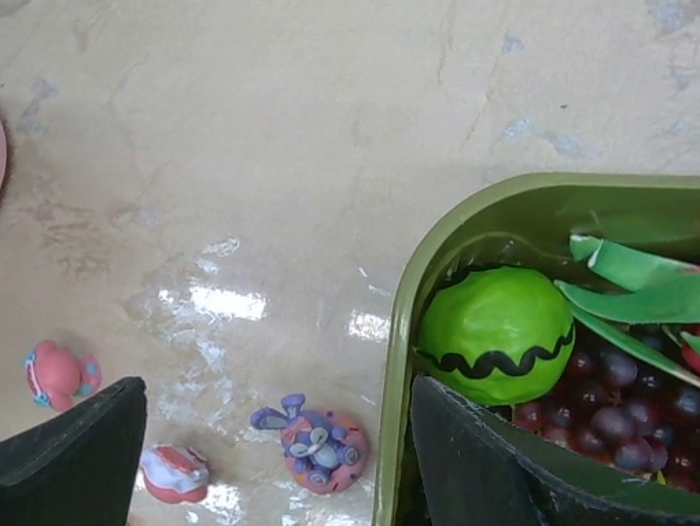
Which side of the frame, right or left, is free of the green fruit at pixel [497, 331]?
left

To avoid crossing, the arm entering from the image's left edge should take which object, the green fruit at pixel [497, 331] or the purple-and-pink bunny toy at pixel [327, 451]?
the purple-and-pink bunny toy

